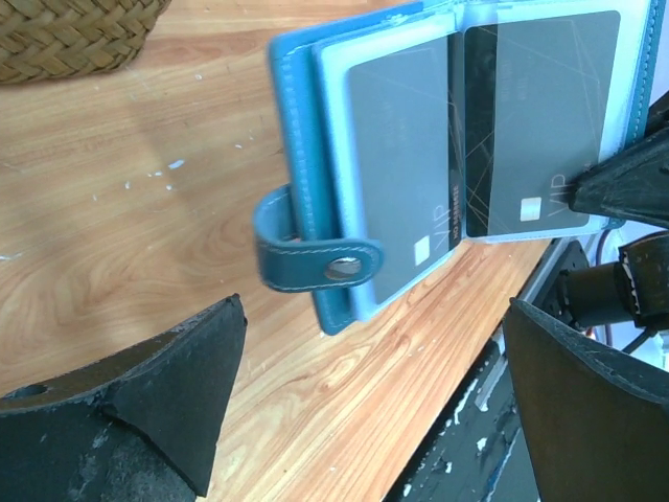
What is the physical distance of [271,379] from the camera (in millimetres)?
228

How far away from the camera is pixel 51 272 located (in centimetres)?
18.1

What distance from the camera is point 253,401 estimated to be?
219 mm

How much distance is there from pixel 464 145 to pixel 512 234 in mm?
48

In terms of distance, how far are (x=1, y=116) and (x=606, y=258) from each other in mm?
621

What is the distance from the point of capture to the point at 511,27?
0.488 ft

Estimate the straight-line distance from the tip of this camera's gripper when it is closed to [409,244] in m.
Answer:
0.032

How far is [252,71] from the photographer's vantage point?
0.888 ft

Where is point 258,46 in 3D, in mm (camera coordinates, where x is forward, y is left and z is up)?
(279, 45, 123)

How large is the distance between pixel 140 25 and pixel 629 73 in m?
0.190

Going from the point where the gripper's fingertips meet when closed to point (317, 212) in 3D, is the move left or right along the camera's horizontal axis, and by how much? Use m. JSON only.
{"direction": "left", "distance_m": 0.019}

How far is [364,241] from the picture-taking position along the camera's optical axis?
130mm

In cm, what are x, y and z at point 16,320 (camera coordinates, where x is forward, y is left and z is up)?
(17.0, 11.2, -2.5)

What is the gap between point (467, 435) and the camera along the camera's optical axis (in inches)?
12.40

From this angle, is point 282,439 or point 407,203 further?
point 282,439

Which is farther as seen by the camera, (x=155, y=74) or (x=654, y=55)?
(x=155, y=74)

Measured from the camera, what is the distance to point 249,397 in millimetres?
218

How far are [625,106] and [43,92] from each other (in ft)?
0.757

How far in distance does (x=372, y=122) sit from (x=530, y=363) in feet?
0.270

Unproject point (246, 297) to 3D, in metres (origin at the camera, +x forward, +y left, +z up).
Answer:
(0.231, 0.043, -0.023)

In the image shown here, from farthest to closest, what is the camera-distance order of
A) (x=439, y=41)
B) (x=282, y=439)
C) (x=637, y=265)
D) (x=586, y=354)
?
(x=637, y=265) > (x=282, y=439) > (x=439, y=41) > (x=586, y=354)

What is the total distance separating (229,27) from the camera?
26.8cm

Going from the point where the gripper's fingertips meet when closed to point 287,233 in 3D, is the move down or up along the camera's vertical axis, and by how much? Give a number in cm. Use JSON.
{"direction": "up", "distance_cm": 2.4}

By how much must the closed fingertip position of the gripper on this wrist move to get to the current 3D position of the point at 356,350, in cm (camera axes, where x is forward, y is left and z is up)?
(12.0, 0.0, -4.0)

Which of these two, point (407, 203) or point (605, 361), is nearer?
point (605, 361)

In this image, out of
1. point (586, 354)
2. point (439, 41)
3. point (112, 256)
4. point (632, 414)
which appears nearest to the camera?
point (632, 414)

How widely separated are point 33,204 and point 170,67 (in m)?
0.098
